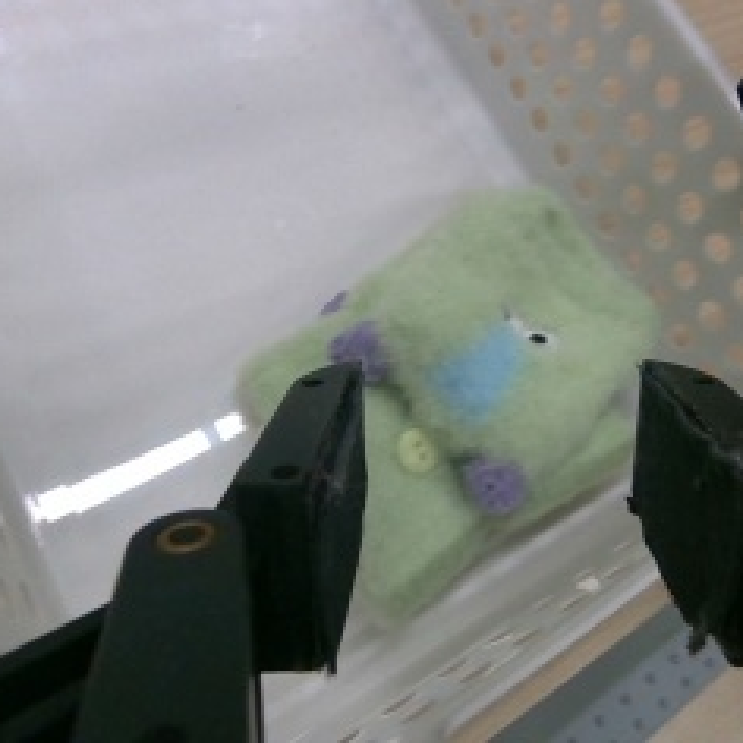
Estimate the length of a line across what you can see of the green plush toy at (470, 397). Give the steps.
Physical size ≈ 7.7 cm
Opposite edges: (383, 268), (547, 510)
Size in pixels = √((547 − 383)² + (510 − 268)²) = 292 px
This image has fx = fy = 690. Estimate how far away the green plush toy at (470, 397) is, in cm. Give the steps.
Distance = focal length × physical size ÷ size in pixels = 690 × 7.7 ÷ 292 = 18.2 cm
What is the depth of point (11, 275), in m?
0.189
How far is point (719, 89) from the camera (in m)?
0.185
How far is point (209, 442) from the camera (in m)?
0.189
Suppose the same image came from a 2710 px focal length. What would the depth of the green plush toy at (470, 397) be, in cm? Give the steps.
Distance = focal length × physical size ÷ size in pixels = 2710 × 7.7 ÷ 292 = 71.5 cm
